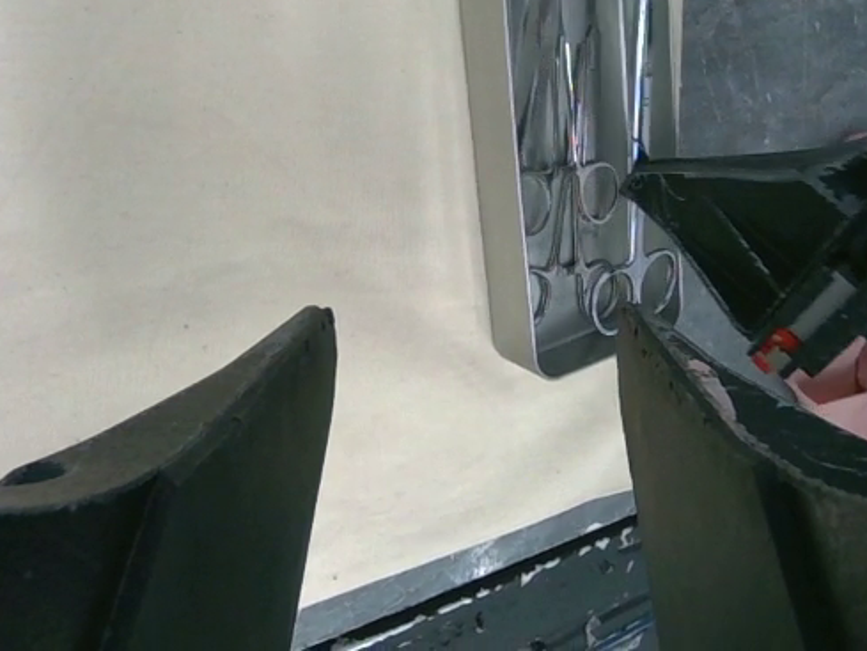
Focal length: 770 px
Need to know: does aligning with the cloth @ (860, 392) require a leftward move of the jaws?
No.
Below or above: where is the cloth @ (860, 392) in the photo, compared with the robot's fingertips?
Below.
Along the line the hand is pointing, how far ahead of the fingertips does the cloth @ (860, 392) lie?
Around 5.3 inches.
